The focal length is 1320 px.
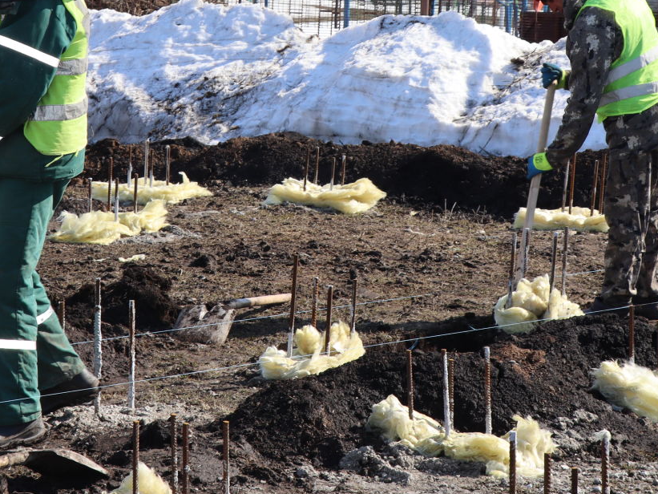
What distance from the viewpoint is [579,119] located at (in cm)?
602

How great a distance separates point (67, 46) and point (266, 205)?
5.29m

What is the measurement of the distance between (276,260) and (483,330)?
2.19 m

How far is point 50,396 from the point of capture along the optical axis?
4.82 metres

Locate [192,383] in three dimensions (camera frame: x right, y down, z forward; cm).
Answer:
(-56, 56, 549)

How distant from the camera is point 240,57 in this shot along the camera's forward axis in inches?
521

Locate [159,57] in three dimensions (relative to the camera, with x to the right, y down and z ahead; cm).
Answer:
(-174, -194, 1341)

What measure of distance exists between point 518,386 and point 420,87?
21.8 ft

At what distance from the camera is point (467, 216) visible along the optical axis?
9.49m

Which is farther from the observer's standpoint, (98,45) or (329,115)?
(98,45)

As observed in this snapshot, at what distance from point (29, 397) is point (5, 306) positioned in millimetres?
331

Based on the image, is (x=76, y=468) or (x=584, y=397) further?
(x=584, y=397)

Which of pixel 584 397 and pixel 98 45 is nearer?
pixel 584 397

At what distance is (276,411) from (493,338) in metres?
1.45

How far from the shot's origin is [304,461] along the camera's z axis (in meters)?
4.60

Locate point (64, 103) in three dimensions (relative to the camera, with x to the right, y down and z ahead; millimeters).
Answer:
(-900, -486, 4446)

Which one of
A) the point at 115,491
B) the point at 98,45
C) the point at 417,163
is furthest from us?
the point at 98,45

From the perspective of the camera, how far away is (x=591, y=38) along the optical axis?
5.95 m

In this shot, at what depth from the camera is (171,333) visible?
6.06 meters

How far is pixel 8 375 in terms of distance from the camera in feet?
14.7

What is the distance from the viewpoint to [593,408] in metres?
5.06

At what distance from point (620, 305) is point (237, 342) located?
5.92 ft

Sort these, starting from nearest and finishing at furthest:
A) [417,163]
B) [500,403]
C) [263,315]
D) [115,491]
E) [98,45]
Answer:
1. [115,491]
2. [500,403]
3. [263,315]
4. [417,163]
5. [98,45]
